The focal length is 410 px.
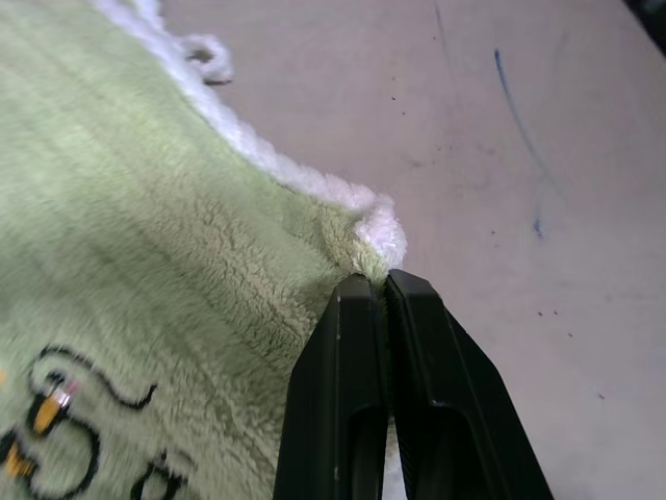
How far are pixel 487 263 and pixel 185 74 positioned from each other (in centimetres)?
11.5

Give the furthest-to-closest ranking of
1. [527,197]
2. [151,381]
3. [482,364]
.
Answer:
[527,197] > [151,381] > [482,364]

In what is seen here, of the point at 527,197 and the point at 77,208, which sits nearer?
the point at 77,208

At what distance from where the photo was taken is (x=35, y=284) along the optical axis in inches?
4.00

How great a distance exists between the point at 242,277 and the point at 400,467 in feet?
0.18

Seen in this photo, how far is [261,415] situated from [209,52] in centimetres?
11.5

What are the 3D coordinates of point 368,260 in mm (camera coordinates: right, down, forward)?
(8, 2, 94)

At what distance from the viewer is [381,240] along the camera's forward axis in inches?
3.83

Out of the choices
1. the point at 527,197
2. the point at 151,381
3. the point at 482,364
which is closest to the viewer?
the point at 482,364

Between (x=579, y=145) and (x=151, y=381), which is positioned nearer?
(x=151, y=381)

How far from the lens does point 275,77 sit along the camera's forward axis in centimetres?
15.2

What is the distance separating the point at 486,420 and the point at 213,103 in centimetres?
11.3

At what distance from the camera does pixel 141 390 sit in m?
0.09

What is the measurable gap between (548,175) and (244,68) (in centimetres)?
11.8

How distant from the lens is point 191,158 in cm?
11.4

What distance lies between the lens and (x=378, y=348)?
0.07m

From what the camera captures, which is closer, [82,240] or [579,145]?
[82,240]

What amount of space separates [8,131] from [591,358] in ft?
0.60

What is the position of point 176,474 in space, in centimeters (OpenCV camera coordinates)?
(-3.4, 4.9, 8.9)

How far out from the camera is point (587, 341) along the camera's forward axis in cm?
12.6

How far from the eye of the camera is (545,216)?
14.3 cm

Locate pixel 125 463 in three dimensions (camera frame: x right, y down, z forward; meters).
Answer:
(-0.047, 0.048, 0.092)

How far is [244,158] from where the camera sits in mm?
117
